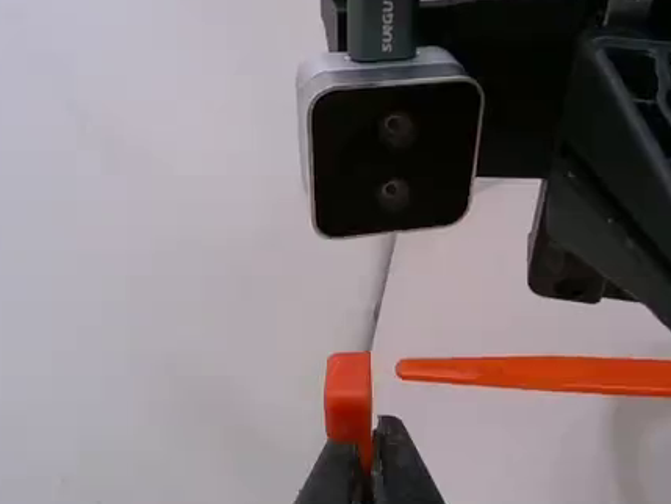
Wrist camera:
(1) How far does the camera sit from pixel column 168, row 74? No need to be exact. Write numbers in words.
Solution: sixty-five centimetres
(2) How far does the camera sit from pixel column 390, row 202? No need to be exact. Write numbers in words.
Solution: sixteen centimetres
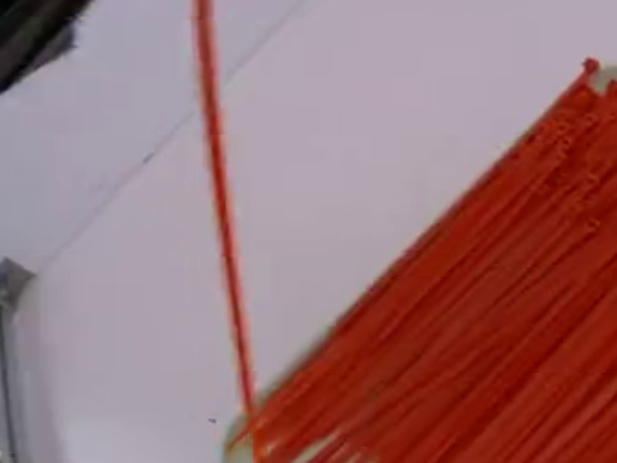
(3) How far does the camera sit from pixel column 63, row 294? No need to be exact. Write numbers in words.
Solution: seventy-six centimetres
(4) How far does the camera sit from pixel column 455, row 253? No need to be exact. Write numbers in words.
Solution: forty-six centimetres
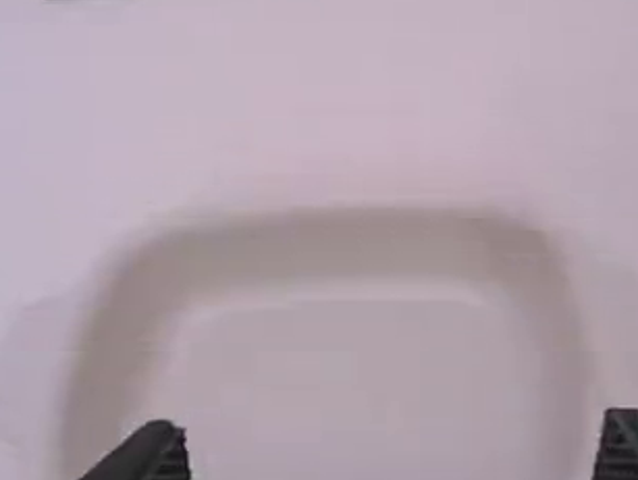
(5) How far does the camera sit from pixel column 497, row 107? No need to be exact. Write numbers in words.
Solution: forty-one centimetres
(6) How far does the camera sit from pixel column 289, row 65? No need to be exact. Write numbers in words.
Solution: forty-five centimetres
